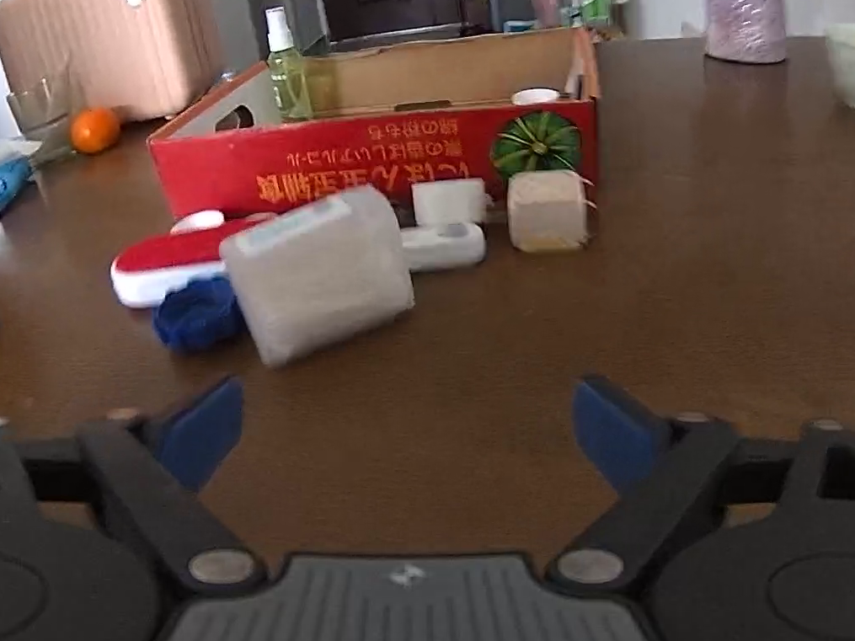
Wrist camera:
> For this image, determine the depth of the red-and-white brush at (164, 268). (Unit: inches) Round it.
14 inches from the camera.
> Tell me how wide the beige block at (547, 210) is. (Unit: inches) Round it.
It's about 2 inches across.
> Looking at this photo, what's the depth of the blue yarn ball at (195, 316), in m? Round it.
It's about 0.33 metres away.
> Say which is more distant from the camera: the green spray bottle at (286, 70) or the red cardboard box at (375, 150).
The farther one is the green spray bottle.
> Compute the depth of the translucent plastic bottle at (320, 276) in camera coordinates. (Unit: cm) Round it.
It's 29 centimetres away.
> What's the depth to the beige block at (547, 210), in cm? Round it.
It's 35 centimetres away.
